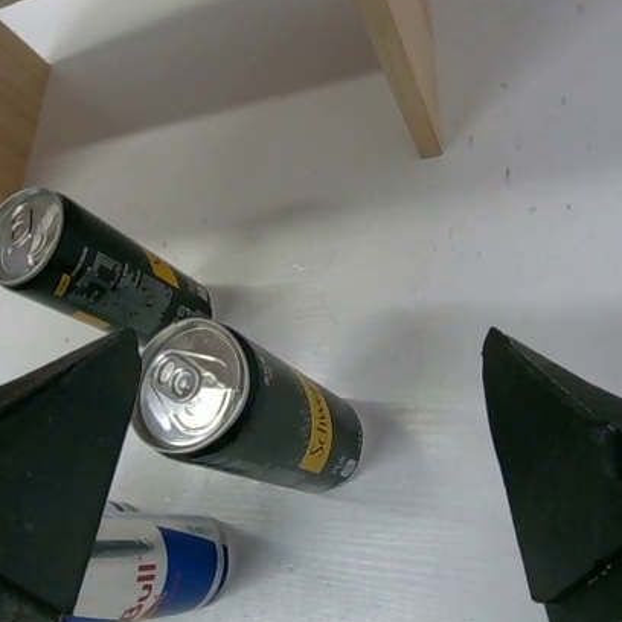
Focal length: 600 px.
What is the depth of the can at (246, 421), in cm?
24.5
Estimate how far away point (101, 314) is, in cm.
33.4
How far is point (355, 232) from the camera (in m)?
0.402
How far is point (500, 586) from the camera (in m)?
0.297
